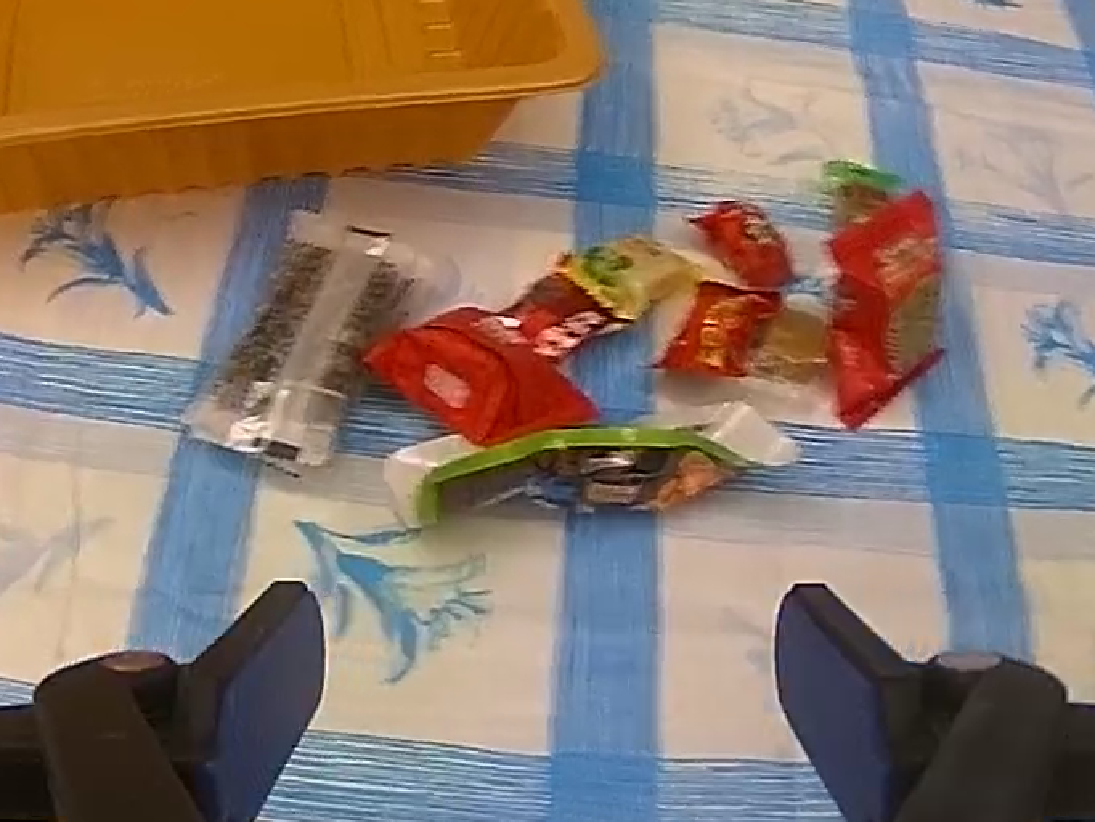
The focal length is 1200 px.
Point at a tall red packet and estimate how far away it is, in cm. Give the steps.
Location: (887, 292)
Opposite edges: (886, 204), (886, 403)
Apparent size = 403 − 204 = 199 px
True size ≈ 6.4 cm
Depth = focal length × true size ÷ apparent size = 1200 × 6.4 ÷ 199 = 38.6 cm
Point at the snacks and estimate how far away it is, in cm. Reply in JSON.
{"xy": [713, 331], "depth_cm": 37.4}
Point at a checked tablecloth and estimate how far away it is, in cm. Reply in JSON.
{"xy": [981, 103], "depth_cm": 48.8}
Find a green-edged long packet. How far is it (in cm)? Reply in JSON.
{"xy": [582, 467], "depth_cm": 33.0}
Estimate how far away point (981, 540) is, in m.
0.356
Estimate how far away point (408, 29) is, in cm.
46.6
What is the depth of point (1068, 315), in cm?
42.0
